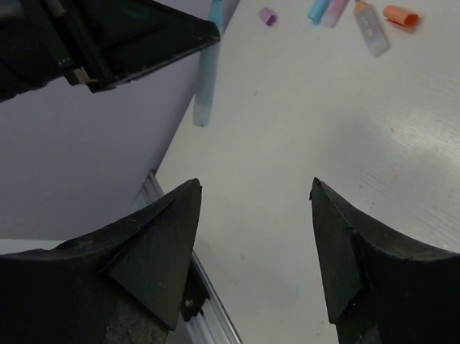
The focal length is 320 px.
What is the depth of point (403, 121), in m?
0.362
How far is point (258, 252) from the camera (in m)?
0.474
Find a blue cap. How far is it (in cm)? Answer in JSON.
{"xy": [321, 3], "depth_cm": 49.4}
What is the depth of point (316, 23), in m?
0.508
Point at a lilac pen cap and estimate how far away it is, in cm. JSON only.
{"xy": [268, 15], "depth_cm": 58.8}
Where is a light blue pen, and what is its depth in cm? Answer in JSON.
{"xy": [208, 69], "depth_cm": 24.2}
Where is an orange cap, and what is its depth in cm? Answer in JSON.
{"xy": [399, 16], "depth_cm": 37.8}
